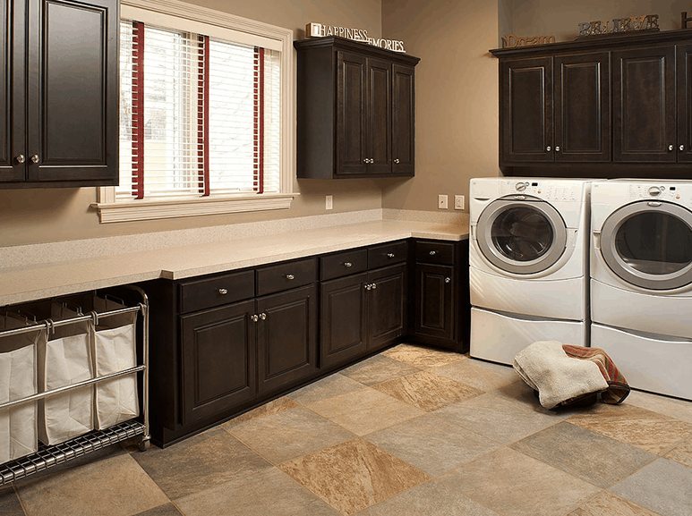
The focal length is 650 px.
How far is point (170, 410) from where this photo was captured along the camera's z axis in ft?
10.0

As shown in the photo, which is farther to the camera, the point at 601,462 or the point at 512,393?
the point at 512,393

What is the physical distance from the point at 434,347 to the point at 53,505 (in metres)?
2.85

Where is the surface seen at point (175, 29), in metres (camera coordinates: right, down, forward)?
(-0.96, -1.30, 3.68)

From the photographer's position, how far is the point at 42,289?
255 cm

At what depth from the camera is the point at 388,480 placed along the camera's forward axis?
2762 mm

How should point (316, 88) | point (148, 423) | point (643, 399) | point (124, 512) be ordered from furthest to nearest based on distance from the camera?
point (316, 88) > point (643, 399) > point (148, 423) > point (124, 512)

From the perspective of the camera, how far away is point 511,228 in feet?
13.8

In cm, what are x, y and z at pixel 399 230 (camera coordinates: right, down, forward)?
(39, -20, 473)

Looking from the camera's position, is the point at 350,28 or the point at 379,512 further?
the point at 350,28

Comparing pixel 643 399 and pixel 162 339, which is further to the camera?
pixel 643 399

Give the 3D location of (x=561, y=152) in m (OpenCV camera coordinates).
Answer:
(1.47, -0.72, 4.41)

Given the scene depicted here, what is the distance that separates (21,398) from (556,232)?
301cm

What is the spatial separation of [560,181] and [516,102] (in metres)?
0.86

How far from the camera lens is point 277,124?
4445 mm

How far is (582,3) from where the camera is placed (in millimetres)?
4559

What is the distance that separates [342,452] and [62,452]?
1.22m

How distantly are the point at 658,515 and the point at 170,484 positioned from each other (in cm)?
195

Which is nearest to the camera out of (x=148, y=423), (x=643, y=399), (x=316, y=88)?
(x=148, y=423)

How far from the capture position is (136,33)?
3520 mm

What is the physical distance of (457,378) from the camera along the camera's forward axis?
407 cm

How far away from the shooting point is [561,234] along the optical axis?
3947 millimetres

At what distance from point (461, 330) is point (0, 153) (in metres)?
3.09
